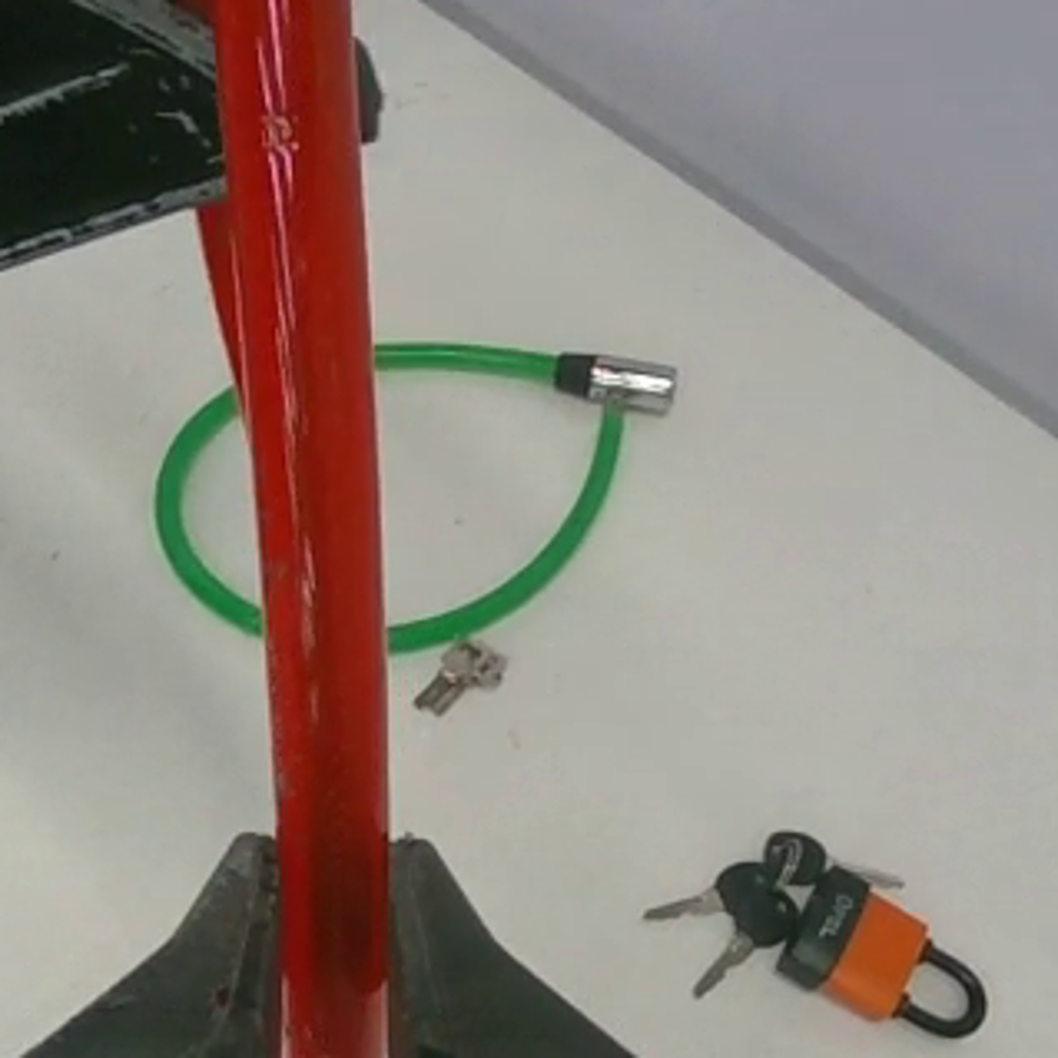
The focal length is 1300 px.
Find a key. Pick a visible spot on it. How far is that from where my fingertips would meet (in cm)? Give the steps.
Where the fingertips would meet: at (340, 862), depth ≈ 14.9 cm
Key: at (469, 664), depth ≈ 55.9 cm
Forward = object depth - fingertip depth = 55.9 - 14.9 = 41.0 cm
Right of the fingertips ≈ 5.2 cm
Down from the fingertips ≈ -3.7 cm
Distance = √(forward² + right² + down²) = √(41.0² + 5.2² + (-3.7)²) = 41.5 cm
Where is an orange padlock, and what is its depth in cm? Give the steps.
Location: (860, 946)
Opposite edges: (803, 918), (987, 1010)
Size in pixels = √((987 - 803)² + (1010 - 918)²) = 206 px
Real size ≈ 7.6 cm
Distance from the camera = focal length · real size / size in pixels = 1300 · 7.6 / 206 = 48.0 cm
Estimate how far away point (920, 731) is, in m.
0.55
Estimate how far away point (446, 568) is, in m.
0.59
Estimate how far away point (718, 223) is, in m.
0.72
